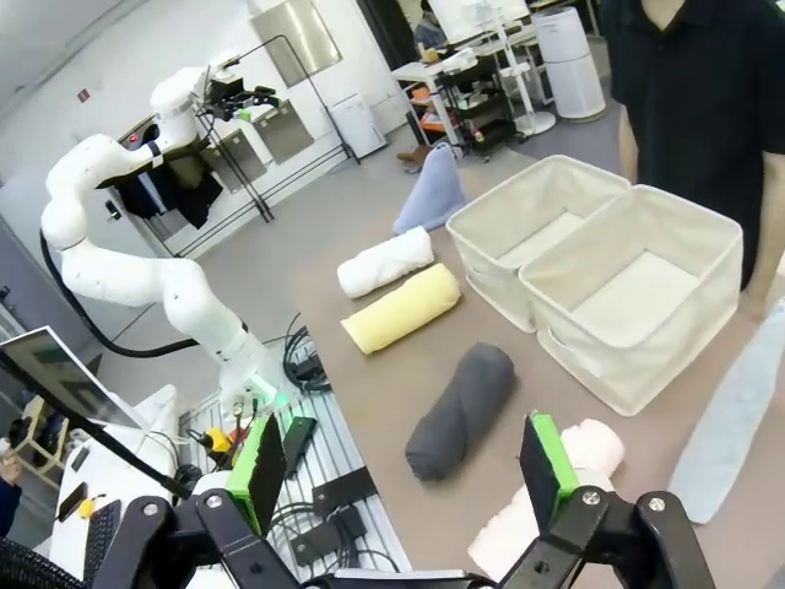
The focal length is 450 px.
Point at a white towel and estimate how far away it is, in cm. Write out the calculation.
Location: (399, 257)
Edge pixels: (340, 284), (430, 241)
Apparent size = sqrt((430 - 340)^2 + (284 - 241)^2) = 100 px
Real size: about 21.2 cm
Distance = focal length * real size / apparent size = 450 * 21.2 / 100 = 95.4 cm
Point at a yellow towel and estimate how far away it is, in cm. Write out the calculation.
Location: (429, 293)
Edge pixels: (355, 340), (454, 278)
Apparent size = sqrt((454 - 355)^2 + (340 - 278)^2) = 117 px
Real size: about 21.2 cm
Distance = focal length * real size / apparent size = 450 * 21.2 / 117 = 81.5 cm
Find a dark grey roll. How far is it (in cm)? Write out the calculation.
Location: (478, 392)
Edge pixels: (439, 400), (486, 432)
Apparent size = sqrt((486 - 439)^2 + (432 - 400)^2) = 57 px
Real size: about 7.9 cm
Distance = focal length * real size / apparent size = 450 * 7.9 / 57 = 62.4 cm
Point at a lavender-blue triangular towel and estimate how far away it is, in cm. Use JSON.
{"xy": [437, 196], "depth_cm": 100.4}
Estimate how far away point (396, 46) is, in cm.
382.2
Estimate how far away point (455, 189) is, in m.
1.00
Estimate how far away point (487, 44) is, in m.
2.97
